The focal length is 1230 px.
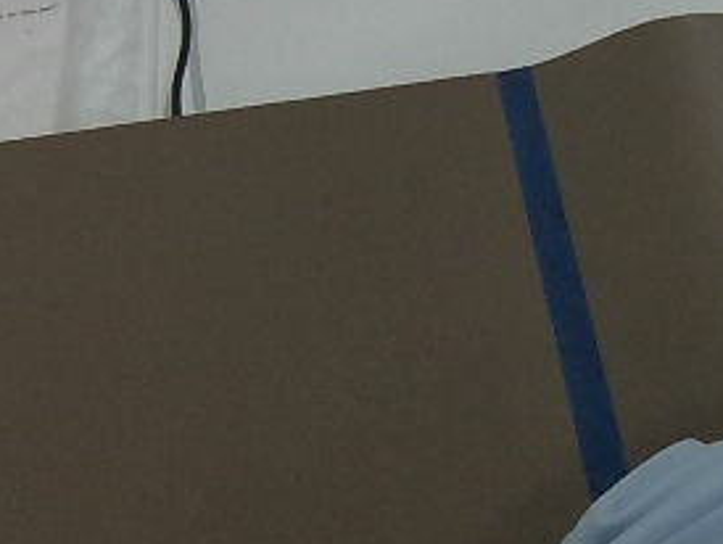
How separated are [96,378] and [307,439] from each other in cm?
5.7

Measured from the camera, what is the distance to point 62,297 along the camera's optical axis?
333mm

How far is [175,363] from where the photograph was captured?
31.7 cm

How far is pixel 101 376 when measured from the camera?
31.7cm

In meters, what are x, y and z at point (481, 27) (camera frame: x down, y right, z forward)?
(-0.102, 0.050, 0.515)

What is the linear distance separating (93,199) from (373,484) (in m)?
0.119

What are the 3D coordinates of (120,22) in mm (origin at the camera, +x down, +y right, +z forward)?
(-105, -101, 537)

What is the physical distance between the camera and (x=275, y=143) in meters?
0.353

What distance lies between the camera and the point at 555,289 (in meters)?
0.314

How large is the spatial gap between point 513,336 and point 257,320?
0.066 m

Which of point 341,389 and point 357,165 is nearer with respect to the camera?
point 341,389

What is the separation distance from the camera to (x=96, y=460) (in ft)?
0.998

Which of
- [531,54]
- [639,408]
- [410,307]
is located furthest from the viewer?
[531,54]

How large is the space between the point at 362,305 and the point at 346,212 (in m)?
0.030

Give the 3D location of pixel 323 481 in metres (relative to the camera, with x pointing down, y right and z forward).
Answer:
(0.050, -0.009, 0.293)

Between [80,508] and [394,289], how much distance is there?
93 mm

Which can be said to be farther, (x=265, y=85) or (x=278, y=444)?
(x=265, y=85)

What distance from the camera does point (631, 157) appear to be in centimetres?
33.4

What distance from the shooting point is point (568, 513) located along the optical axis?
281 mm

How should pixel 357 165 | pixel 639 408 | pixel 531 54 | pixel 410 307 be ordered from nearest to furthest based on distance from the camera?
pixel 639 408
pixel 410 307
pixel 357 165
pixel 531 54

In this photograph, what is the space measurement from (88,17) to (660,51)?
0.924 ft

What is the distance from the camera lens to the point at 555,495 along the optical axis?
0.284m

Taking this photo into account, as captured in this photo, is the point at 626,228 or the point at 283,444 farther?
the point at 626,228
